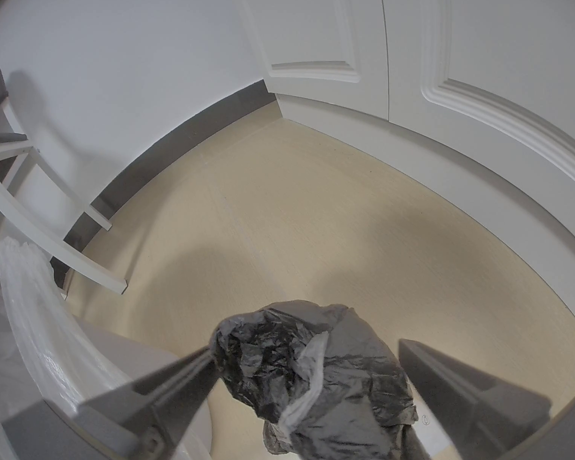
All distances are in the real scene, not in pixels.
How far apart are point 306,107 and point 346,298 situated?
0.419 meters

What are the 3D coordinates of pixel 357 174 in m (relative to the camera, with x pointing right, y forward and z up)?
(0.119, 0.320, 0.098)

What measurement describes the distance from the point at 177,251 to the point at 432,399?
1.322 ft

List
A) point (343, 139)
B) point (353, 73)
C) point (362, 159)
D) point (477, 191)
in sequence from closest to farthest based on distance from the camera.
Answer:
point (477, 191), point (353, 73), point (362, 159), point (343, 139)

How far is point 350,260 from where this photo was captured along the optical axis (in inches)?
9.10

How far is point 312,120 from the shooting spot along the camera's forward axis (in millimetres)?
436

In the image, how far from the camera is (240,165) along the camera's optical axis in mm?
458

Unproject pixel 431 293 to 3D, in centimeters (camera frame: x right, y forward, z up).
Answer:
(15.9, 17.4, -6.8)

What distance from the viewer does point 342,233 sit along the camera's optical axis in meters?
0.258

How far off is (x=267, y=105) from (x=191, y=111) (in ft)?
0.936

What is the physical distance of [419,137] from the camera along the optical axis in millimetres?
212

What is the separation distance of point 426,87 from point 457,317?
0.832ft

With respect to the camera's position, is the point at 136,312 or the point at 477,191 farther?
the point at 136,312

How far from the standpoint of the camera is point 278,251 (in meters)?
0.274

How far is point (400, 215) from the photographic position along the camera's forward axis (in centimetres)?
24.6

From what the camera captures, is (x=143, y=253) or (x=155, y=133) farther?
(x=155, y=133)

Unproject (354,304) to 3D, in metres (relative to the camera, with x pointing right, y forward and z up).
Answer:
(0.073, 0.198, -0.082)

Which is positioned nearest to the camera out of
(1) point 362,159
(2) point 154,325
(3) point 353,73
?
(3) point 353,73

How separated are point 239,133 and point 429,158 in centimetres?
55.3

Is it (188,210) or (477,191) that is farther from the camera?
(188,210)

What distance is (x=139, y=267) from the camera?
36.6 centimetres

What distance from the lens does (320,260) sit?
24.4 cm

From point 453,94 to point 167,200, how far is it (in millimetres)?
605
